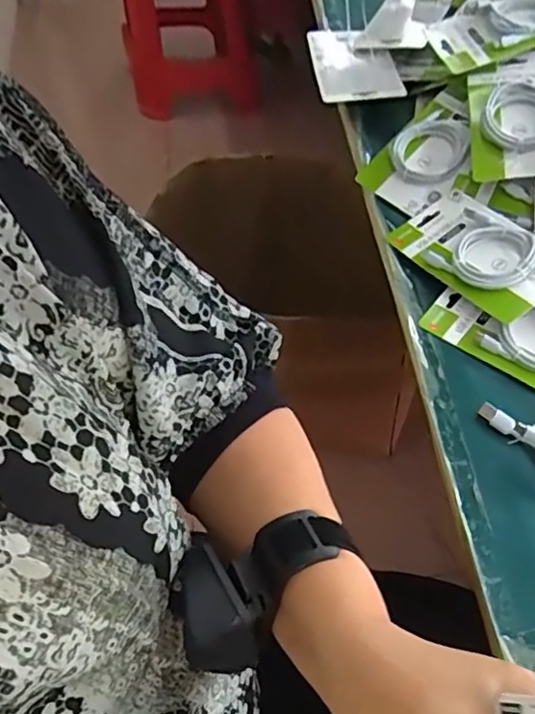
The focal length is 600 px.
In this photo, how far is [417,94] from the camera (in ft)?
2.705

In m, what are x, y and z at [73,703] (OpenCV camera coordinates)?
(-0.080, 0.143, 0.237)

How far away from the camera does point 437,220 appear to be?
0.649m

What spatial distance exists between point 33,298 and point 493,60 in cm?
64.8

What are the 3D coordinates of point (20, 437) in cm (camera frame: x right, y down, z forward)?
(-8.1, 3.0, 21.9)

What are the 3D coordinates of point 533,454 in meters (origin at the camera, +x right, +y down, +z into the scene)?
(0.223, 0.080, 0.466)

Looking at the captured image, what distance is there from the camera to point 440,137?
2.341 ft

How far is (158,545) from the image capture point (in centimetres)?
25.3

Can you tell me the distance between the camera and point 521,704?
0.626ft

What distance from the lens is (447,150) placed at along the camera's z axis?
0.704m

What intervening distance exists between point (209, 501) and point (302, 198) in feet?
5.221

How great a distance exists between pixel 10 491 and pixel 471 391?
0.405 metres

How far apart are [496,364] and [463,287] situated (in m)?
0.088

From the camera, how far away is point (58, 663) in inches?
7.91

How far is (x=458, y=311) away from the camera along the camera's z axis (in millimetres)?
574

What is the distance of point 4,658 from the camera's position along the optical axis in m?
0.183
